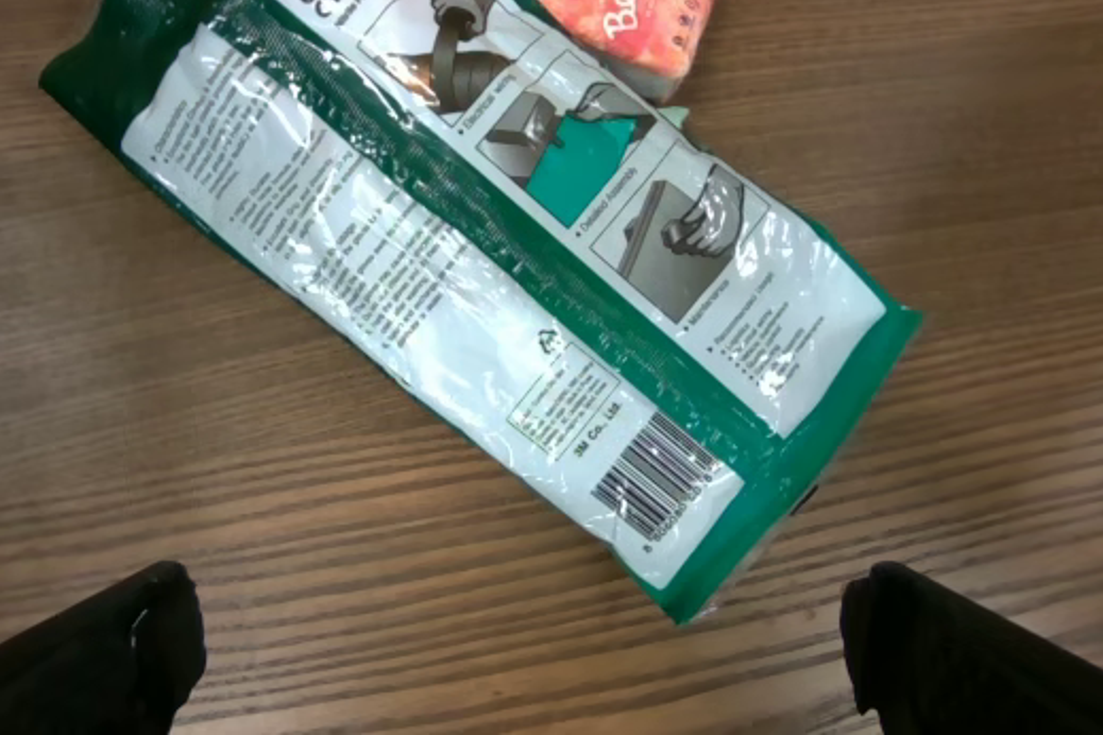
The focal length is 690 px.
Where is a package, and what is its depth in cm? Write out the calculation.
Location: (638, 328)
Edge pixels: (364, 350), (597, 66)
Size in the image = sqrt((597 - 364)**2 + (350 - 66)**2) = 367 px
True size ~ 12.0 cm
Distance = focal length * true size / size in the image = 690 * 12.0 / 367 = 22.6 cm
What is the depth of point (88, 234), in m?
0.242
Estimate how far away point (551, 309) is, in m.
0.221
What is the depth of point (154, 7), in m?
0.218
